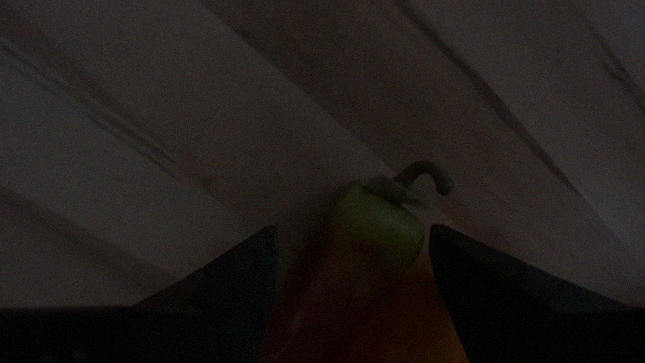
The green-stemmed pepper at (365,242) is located 8mm from the end effector's fingertips.
